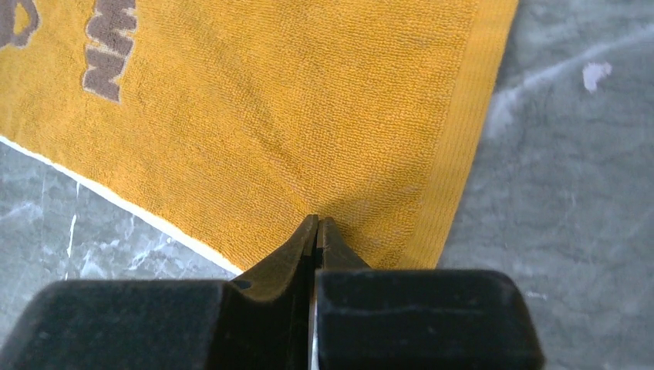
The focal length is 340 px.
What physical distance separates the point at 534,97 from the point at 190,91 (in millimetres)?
159

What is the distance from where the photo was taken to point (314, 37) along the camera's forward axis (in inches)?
5.89

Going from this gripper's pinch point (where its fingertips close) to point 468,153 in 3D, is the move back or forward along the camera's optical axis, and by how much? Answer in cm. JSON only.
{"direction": "back", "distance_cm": 1.9}

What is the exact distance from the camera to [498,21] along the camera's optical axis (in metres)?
0.123

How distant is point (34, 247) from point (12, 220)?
3.1cm

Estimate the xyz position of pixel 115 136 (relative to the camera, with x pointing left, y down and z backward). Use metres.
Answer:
(0.130, -0.028, -0.197)

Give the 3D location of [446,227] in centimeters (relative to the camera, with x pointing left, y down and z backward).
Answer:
(-4.6, 1.8, -13.4)

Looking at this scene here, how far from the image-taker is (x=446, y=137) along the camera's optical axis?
132 mm

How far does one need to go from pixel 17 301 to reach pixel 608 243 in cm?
36.6

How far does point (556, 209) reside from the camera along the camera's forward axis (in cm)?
12.1

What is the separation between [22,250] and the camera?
244 millimetres

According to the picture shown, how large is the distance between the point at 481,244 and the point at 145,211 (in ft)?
0.583

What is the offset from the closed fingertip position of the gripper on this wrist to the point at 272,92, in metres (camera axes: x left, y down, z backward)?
(0.023, -0.061, -0.008)

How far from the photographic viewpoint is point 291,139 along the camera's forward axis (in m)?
0.154

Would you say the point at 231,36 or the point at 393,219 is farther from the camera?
the point at 231,36

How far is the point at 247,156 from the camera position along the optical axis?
16.4 cm

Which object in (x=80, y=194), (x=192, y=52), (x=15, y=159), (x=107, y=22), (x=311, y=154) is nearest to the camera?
(x=311, y=154)

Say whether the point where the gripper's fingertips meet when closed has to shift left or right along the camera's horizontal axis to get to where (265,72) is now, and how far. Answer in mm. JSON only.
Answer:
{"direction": "left", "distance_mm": 26}

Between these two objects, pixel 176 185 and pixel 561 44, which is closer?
pixel 561 44

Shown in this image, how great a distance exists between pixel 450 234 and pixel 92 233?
21.9 cm

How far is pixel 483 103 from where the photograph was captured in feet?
0.417

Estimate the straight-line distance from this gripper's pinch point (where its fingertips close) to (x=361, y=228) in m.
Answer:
0.019

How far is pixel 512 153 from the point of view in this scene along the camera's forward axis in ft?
0.411

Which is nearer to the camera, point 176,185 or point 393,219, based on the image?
point 393,219

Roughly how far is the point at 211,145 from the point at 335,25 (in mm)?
85

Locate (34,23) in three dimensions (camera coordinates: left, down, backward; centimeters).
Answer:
(19.9, -10.6, -22.1)

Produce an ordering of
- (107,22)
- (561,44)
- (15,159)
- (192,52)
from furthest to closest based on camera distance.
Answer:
1. (15,159)
2. (107,22)
3. (192,52)
4. (561,44)
